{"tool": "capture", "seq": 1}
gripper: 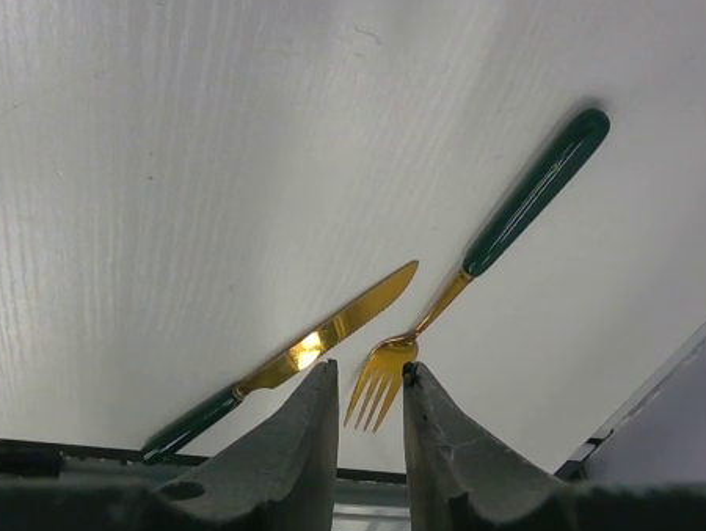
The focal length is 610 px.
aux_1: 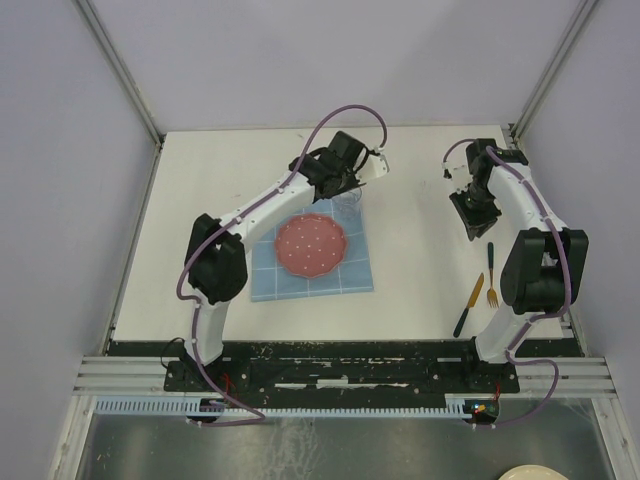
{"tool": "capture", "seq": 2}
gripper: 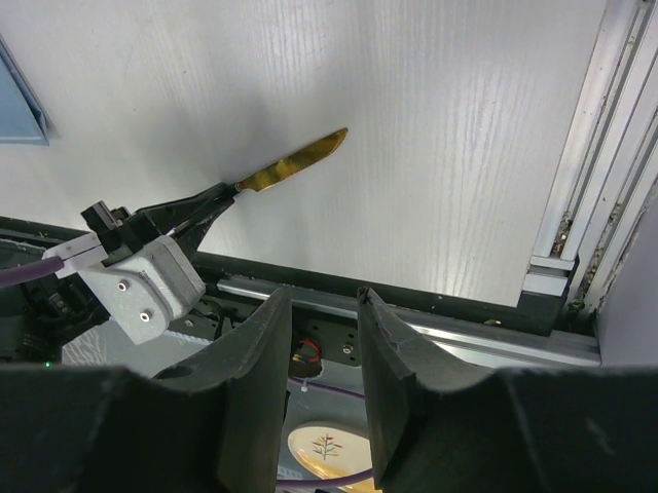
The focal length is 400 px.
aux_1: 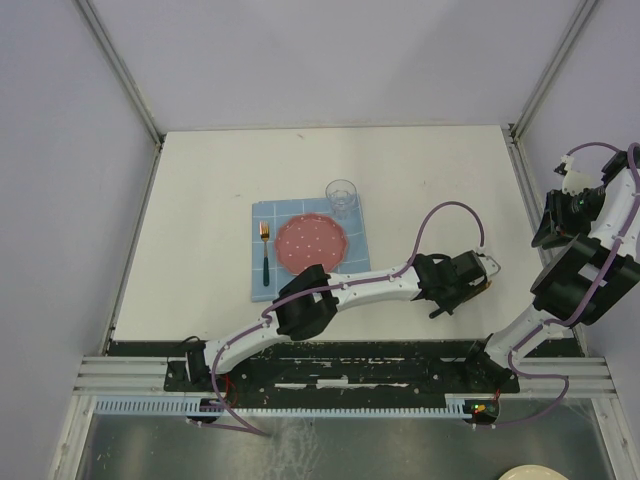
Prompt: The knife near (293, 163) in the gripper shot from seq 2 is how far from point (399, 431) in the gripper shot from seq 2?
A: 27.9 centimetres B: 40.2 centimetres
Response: A

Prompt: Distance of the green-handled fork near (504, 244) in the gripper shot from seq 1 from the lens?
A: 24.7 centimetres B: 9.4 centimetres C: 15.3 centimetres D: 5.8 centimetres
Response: A

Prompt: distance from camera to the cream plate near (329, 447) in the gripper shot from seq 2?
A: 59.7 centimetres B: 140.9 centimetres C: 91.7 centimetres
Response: A

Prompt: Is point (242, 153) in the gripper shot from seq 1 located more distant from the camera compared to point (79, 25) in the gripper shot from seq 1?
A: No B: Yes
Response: B

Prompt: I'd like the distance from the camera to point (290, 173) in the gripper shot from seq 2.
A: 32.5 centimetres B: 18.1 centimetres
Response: A

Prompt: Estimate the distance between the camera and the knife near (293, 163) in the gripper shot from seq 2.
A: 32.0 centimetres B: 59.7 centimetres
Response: A

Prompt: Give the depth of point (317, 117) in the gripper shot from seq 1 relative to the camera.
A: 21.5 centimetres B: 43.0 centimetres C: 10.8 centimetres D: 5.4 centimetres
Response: A

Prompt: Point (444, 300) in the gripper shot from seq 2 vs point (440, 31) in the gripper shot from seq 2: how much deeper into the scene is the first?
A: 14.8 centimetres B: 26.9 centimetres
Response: A

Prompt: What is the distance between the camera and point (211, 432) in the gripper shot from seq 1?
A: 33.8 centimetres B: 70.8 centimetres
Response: A

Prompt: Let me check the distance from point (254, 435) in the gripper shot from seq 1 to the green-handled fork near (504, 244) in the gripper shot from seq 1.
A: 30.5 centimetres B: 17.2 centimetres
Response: B

